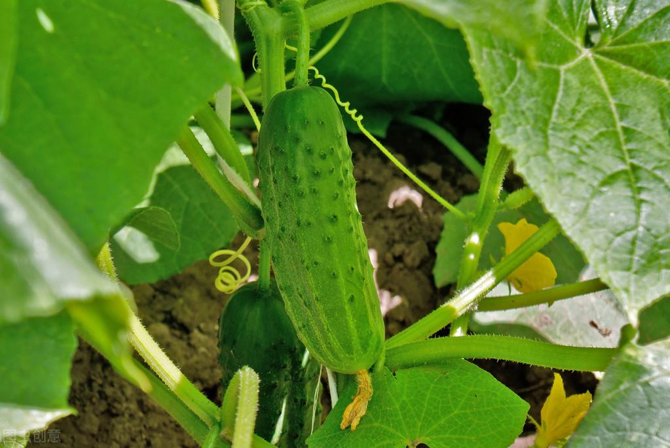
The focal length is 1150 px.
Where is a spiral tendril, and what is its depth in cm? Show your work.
Location: (381, 147)
Edges: (309, 67), (463, 219)
Apparent span = sqrt((463 - 309)^2 + (219 - 67)^2) = 216 px
Actual span ≈ 9.4 cm
Depth = focal length * actual span / apparent span = 1150 * 9.4 / 216 = 50.0 cm
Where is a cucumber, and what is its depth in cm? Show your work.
Location: (318, 229)
Edges: (290, 91), (346, 371)
Apparent span = sqrt((346 - 290)^2 + (371 - 91)^2) = 286 px
Actual span ≈ 10.2 cm
Depth = focal length * actual span / apparent span = 1150 * 10.2 / 286 = 41.0 cm
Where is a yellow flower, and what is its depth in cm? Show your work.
Location: (532, 266)
Edges: (511, 222), (541, 289)
Apparent span = sqrt((541 - 511)^2 + (289 - 222)^2) = 73 px
Actual span ≈ 3.3 cm
Depth = focal length * actual span / apparent span = 1150 * 3.3 / 73 = 52.0 cm
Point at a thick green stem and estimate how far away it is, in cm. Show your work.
Location: (500, 351)
Edges: (388, 351), (613, 355)
Apparent span = sqrt((613 - 388)^2 + (355 - 351)^2) = 225 px
Actual span ≈ 8.2 cm
Depth = focal length * actual span / apparent span = 1150 * 8.2 / 225 = 41.9 cm
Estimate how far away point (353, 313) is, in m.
0.41
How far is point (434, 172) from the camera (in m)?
0.64
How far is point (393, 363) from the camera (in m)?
0.44
